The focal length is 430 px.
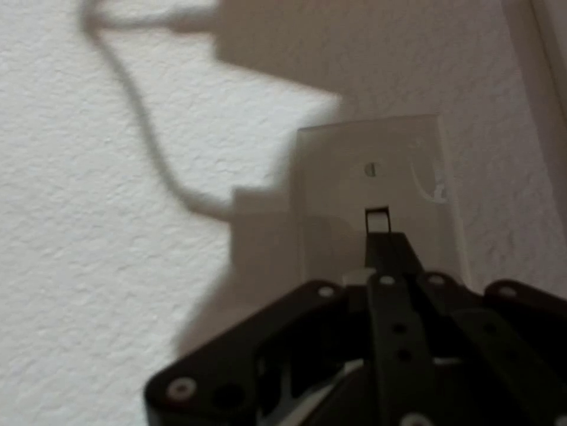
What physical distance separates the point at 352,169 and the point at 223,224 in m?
0.064

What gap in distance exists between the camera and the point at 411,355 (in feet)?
0.287

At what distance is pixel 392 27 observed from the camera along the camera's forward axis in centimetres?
22.4

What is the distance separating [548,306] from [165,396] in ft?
0.314

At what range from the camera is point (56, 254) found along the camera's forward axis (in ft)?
0.701

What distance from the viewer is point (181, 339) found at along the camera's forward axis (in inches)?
7.28

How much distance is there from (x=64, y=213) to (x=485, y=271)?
19.8cm

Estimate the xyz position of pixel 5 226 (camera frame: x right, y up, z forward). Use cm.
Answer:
(-14.0, -0.7, 22.6)

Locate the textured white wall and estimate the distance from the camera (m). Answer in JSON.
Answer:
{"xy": [71, 283], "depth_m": 0.206}

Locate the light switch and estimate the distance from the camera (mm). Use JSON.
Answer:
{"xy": [371, 193], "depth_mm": 189}

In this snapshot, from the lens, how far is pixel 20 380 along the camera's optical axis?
19.3cm

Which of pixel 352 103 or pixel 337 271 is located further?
pixel 352 103

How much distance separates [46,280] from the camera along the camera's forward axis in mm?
209

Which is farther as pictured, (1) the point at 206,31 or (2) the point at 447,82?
(1) the point at 206,31

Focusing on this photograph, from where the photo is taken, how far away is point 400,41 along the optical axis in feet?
0.721

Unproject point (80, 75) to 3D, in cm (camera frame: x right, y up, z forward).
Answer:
(-11.6, 7.9, 25.5)

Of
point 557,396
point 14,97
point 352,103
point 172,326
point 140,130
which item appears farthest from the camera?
point 14,97

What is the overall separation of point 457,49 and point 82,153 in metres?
0.199

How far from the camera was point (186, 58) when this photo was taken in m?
0.244
